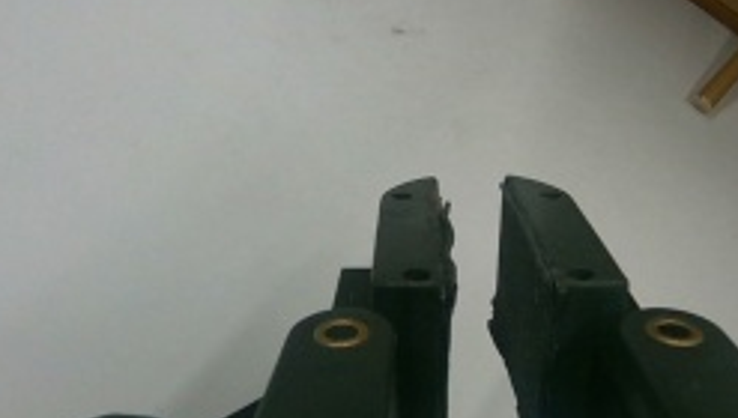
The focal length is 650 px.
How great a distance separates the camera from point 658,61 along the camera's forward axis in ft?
0.728

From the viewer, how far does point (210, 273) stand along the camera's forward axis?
0.161 meters

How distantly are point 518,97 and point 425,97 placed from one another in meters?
0.030

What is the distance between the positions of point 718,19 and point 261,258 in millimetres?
192

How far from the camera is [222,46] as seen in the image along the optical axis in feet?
0.658

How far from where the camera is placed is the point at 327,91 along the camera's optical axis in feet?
0.643

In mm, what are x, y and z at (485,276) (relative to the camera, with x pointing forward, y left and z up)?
(169, -31, -18)

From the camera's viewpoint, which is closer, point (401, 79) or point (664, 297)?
point (664, 297)

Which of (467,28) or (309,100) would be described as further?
(467,28)

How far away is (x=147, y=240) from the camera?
0.538 ft

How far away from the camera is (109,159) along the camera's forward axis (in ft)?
0.574

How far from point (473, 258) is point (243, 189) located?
0.207 ft

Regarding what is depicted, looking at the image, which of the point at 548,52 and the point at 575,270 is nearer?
the point at 575,270

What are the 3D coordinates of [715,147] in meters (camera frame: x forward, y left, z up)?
(0.204, -0.113, 0.020)

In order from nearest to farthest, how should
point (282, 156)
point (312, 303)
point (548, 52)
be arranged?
point (312, 303) < point (282, 156) < point (548, 52)

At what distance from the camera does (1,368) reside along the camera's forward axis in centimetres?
14.4

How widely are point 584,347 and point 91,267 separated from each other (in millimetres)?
121

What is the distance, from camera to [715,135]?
0.677ft

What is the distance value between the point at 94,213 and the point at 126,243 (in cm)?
1.2

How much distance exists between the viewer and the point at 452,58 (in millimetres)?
210

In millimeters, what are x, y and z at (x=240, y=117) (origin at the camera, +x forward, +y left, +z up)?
(187, 35, 25)

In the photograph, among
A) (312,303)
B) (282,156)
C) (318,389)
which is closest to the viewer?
(318,389)
